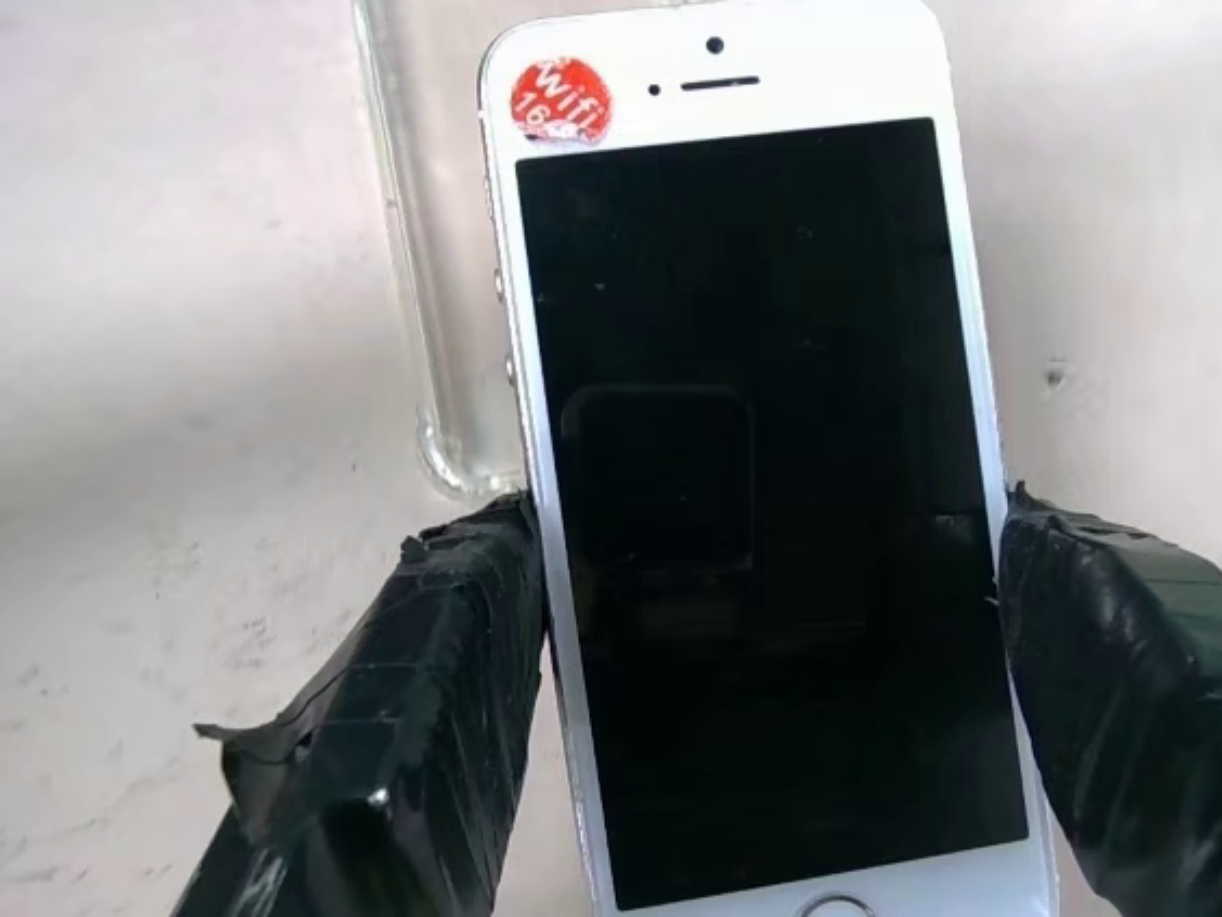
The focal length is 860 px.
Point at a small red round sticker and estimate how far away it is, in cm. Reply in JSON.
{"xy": [549, 96], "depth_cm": 10.1}
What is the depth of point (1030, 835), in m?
0.096
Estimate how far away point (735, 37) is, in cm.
10.2
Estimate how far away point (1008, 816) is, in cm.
9.6
